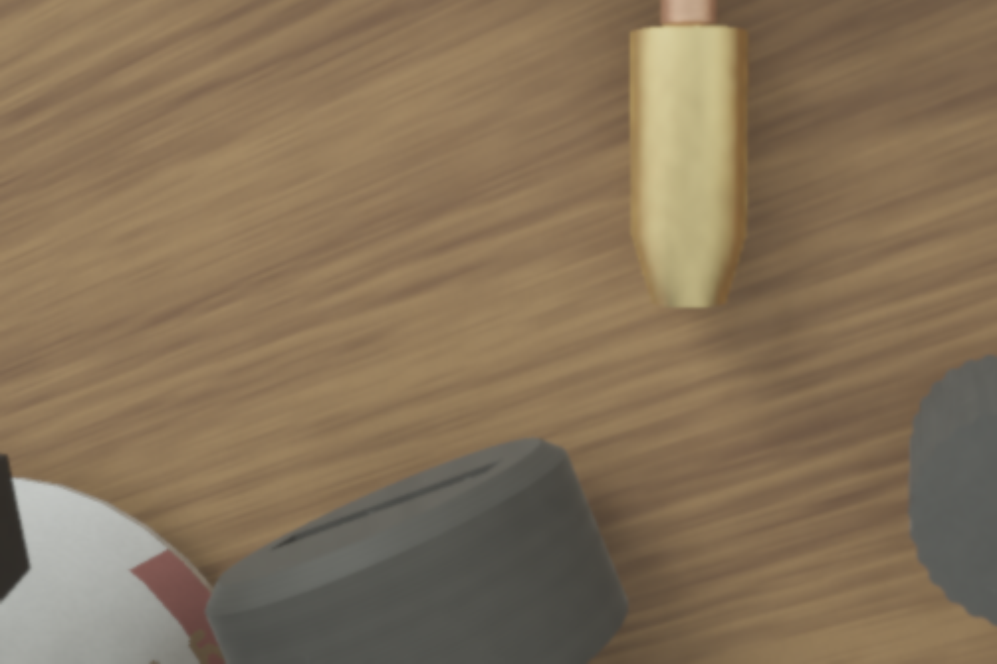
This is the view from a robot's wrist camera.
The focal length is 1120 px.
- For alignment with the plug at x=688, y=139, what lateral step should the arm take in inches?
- right: 0.3 inches
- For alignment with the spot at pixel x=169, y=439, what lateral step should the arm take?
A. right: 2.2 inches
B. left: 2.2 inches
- B. left: 2.2 inches
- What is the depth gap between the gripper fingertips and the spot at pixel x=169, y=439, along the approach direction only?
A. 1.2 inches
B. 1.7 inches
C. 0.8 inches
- B. 1.7 inches
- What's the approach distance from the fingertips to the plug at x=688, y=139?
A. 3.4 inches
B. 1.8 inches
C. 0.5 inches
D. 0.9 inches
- D. 0.9 inches
